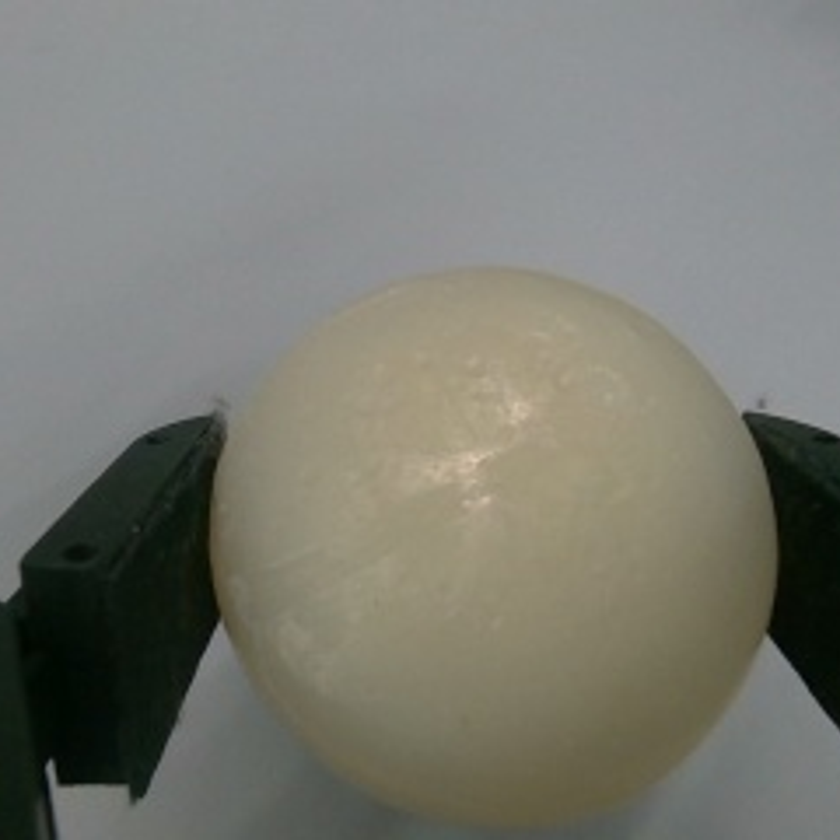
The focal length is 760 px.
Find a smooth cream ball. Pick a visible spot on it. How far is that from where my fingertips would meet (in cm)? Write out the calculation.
Where the fingertips would meet: pixel (467, 470), depth ≈ 11.4 cm
Smooth cream ball: pixel (498, 554), depth ≈ 7.3 cm
Ahead = object depth − fingertip depth = 7.3 − 11.4 = -4.1 cm
Right of the fingertips ≈ 0.0 cm
Down from the fingertips ≈ 0.5 cm
Total distance = √(ahead² + right² + down²) = √((-4.1)² + 0.0² + 0.5²) = 4.1 cm
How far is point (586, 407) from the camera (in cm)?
7.8
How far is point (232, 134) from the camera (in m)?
0.193
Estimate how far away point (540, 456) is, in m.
0.076
